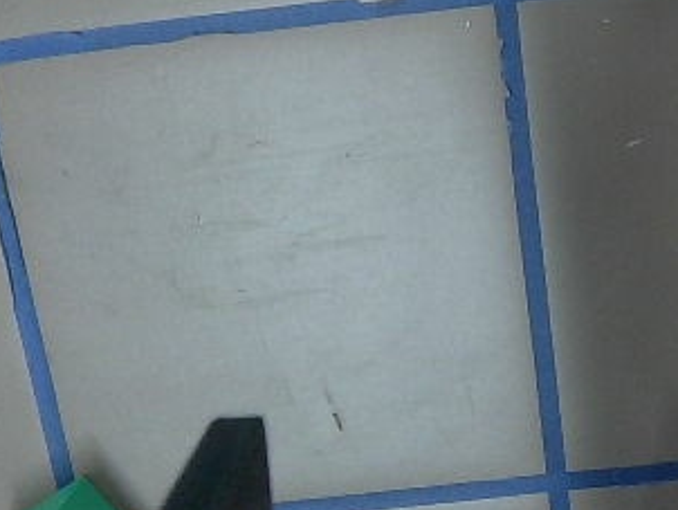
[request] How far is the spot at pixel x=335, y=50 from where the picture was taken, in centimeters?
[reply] 45.9cm.
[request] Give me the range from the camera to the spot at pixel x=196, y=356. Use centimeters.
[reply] 51.3cm.
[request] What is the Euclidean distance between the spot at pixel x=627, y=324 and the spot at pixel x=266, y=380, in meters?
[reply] 0.172m.
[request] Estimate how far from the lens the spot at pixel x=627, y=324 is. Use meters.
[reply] 0.477m.
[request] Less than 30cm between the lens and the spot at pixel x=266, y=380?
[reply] No.
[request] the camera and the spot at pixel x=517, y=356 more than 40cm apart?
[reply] Yes.
